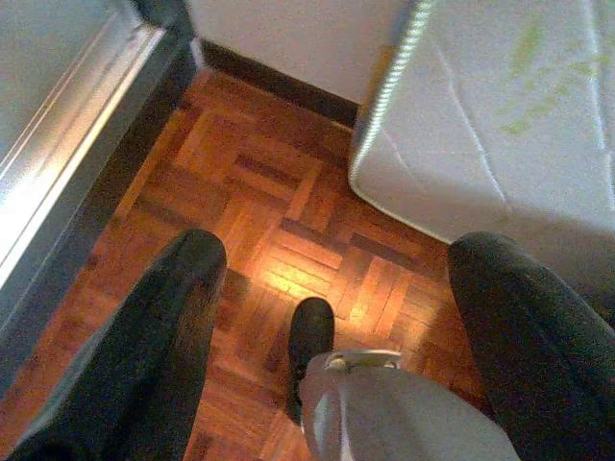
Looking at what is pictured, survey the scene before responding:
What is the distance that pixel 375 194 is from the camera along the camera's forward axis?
63.4cm

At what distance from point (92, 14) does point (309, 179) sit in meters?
0.398

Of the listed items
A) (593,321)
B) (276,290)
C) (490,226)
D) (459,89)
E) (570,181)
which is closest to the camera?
(593,321)

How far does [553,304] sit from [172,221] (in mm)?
653

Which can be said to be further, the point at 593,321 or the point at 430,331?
the point at 430,331

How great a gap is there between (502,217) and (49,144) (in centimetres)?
62.6

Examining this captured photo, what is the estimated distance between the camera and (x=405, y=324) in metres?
0.651

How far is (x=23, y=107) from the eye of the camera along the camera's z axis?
495mm

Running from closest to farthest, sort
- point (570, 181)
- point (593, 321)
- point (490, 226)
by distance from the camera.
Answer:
point (593, 321), point (570, 181), point (490, 226)

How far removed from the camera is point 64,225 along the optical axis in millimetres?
564

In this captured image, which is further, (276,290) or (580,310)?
(276,290)

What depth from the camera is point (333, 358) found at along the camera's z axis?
37.0 centimetres

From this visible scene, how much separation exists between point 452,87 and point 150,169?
52.3 centimetres

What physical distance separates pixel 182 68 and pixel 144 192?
0.227 metres

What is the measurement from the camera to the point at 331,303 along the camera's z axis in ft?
2.130

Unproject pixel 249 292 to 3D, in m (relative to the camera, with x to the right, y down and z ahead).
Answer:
(-0.098, 0.100, 0.644)

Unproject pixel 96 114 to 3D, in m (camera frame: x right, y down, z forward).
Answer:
(-0.311, -0.172, 0.568)

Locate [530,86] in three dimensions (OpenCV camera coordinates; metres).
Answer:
(0.177, -0.115, 0.306)

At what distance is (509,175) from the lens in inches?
16.62

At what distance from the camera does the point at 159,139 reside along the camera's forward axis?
689 mm

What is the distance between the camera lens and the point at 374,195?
2.100 ft

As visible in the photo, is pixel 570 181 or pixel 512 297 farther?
pixel 570 181

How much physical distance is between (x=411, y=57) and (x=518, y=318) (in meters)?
0.313
